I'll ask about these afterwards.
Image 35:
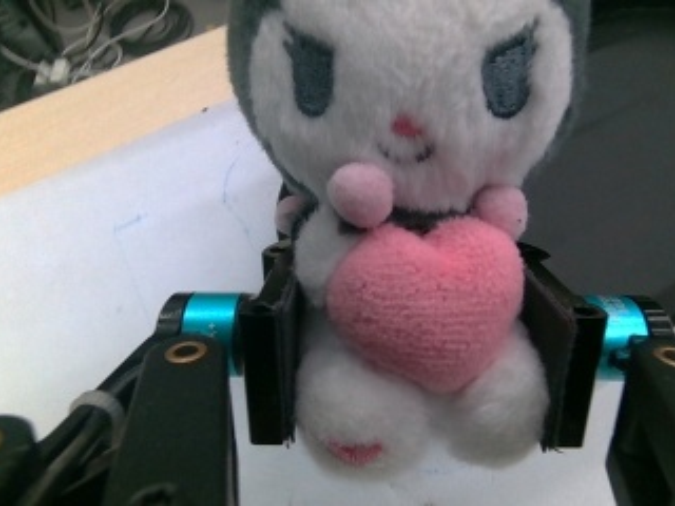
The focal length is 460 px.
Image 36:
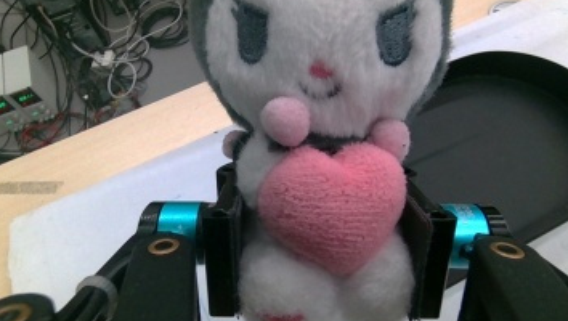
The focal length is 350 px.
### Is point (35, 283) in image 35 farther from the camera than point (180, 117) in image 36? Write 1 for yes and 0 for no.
0

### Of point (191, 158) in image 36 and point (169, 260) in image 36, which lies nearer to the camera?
point (169, 260) in image 36

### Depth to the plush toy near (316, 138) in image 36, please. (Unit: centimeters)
6.1

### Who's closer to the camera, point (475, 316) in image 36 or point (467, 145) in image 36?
point (475, 316) in image 36

